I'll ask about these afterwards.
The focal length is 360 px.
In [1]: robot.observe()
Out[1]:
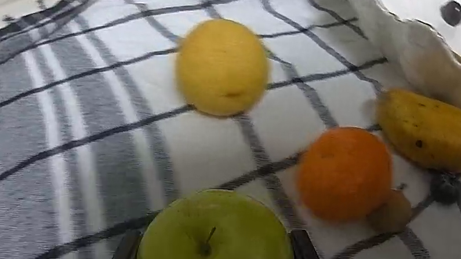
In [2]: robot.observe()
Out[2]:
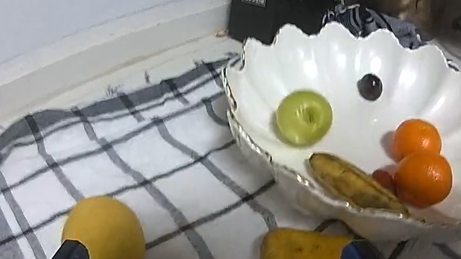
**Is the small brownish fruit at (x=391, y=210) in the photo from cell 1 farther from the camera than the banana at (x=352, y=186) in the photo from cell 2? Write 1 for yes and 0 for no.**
0

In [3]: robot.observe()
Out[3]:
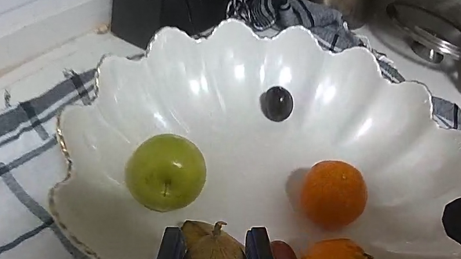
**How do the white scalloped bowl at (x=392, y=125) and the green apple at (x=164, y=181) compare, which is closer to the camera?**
The green apple.

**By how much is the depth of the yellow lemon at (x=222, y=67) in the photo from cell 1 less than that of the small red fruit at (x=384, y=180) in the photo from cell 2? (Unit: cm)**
6.9 cm.

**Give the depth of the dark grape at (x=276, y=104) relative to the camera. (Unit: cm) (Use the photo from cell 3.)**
29.9 cm.

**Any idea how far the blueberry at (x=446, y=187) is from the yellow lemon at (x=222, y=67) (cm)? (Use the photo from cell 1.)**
14.6 cm.

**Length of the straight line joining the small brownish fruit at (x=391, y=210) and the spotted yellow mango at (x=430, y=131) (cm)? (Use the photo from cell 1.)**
5.9 cm.

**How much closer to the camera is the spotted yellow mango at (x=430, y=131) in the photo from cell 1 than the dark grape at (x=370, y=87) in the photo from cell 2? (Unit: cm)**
18.1 cm.

